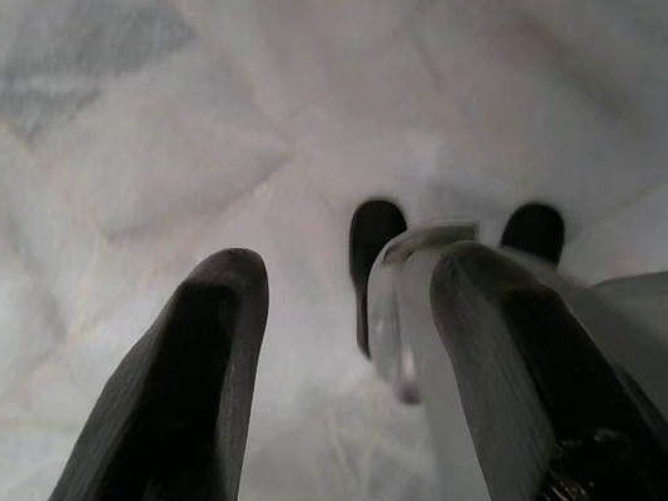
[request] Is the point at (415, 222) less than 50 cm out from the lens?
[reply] no
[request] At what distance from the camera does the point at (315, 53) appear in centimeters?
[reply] The camera is 59.9 cm from the point at (315, 53).
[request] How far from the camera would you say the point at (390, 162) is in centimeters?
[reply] The depth is 62.0 cm.
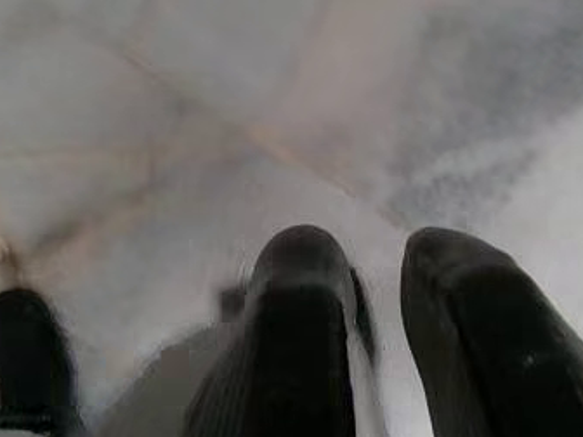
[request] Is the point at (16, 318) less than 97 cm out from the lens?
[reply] yes
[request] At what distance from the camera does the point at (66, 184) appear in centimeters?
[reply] The camera is 65.0 cm from the point at (66, 184).
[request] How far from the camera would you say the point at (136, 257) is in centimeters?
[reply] The depth is 64.2 cm.
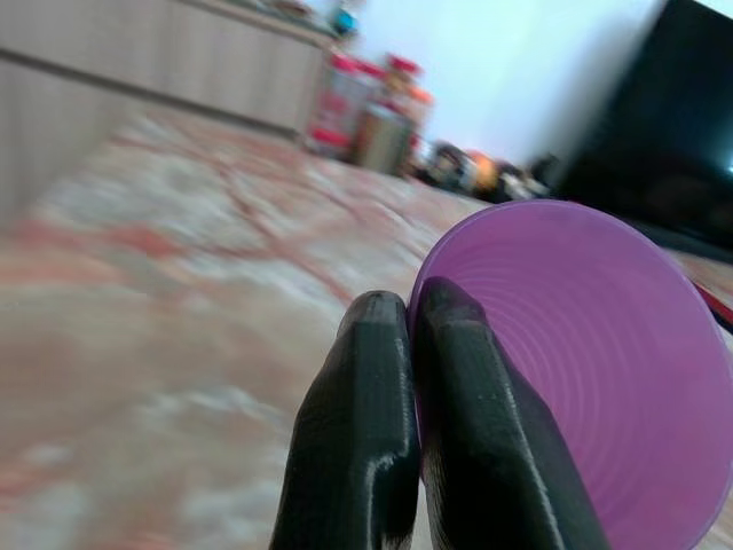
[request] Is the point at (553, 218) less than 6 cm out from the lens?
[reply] no
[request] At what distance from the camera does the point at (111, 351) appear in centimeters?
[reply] The camera is 28.2 cm from the point at (111, 351).
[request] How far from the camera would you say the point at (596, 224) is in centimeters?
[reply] The depth is 11.3 cm.
